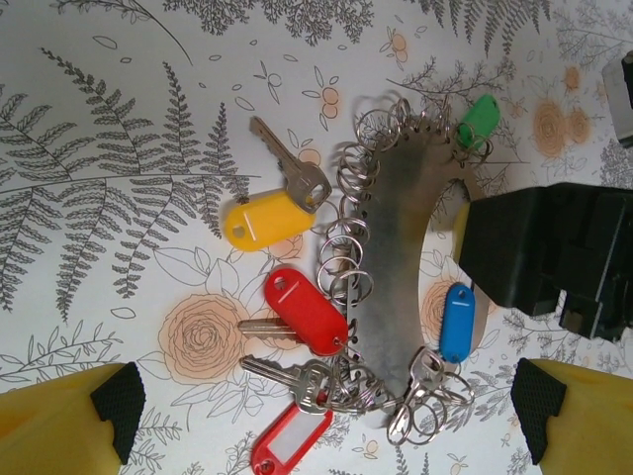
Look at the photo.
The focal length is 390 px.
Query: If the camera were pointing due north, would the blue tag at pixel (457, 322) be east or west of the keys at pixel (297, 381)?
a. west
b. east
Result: b
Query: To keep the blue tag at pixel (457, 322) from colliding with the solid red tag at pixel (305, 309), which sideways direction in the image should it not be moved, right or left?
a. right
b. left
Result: b
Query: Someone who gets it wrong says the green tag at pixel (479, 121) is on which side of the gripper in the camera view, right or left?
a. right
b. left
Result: b
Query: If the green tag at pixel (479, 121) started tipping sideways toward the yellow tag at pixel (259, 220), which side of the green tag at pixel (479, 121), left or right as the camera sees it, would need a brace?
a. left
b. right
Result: a
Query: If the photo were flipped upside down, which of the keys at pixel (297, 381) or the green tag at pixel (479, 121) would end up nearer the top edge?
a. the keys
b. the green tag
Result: a
